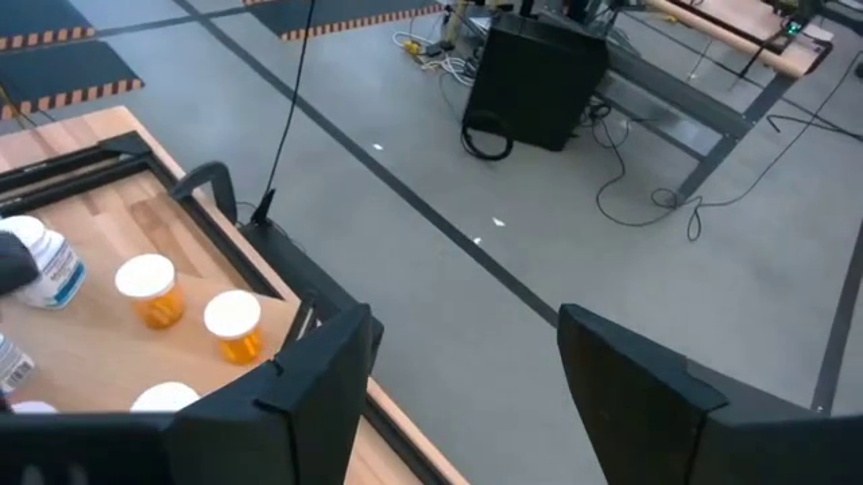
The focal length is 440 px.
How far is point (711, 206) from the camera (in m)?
2.512
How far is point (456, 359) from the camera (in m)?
1.563
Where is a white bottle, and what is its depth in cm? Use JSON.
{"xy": [51, 290], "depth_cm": 39.2}
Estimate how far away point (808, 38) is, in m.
2.092
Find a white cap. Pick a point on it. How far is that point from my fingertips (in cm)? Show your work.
Where the fingertips would meet: pixel (470, 319), depth ≈ 10.9 cm
White cap: pixel (232, 311), depth ≈ 37.6 cm
Ahead = object depth - fingertip depth = 37.6 - 10.9 = 26.7 cm
Right of the fingertips ≈ -17.9 cm
Down from the fingertips ≈ 3.9 cm
Straight-line distance = sqrt(ahead^2 + right^2 + down^2) = sqrt(26.7^2 + (-17.9)^2 + 3.9^2) = 32.4 cm
